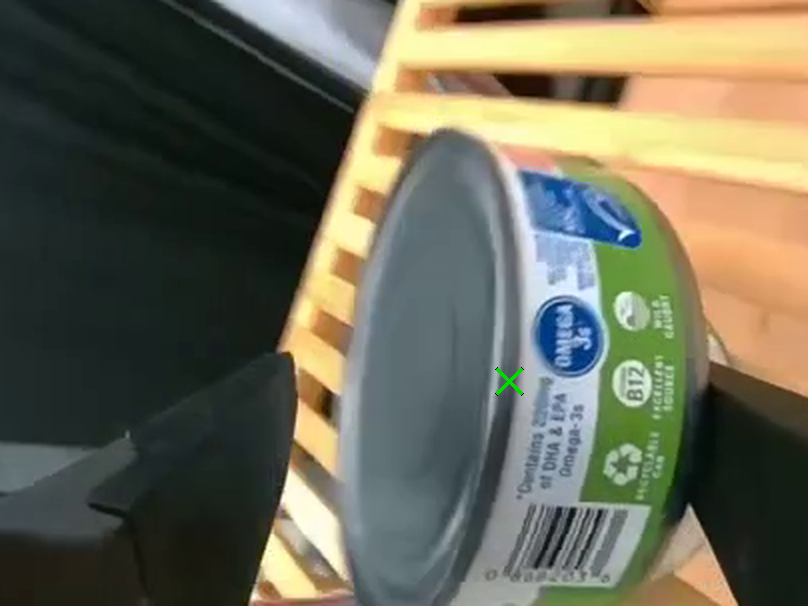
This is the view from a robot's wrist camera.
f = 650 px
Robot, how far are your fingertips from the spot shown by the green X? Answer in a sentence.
The spot shown by the green X is located 2.3 centimeters from the end effector's fingertips.
